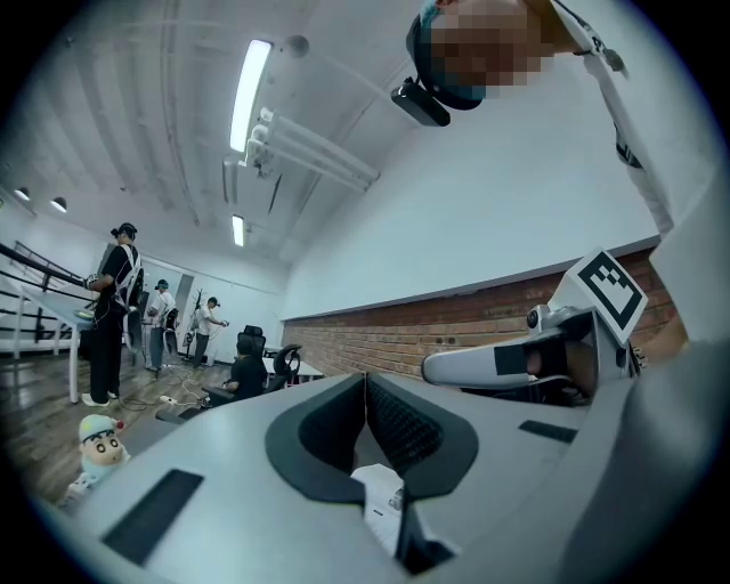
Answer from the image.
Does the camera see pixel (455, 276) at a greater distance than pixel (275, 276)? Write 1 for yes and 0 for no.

0

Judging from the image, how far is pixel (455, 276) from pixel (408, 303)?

0.44 meters

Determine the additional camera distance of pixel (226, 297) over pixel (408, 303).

2.89 meters

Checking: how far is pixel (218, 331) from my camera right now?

3.81 meters

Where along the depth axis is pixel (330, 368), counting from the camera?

1.82 meters

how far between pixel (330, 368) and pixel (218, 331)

4.16 meters

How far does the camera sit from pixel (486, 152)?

0.72 meters

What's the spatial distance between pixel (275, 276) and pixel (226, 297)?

1.55 meters

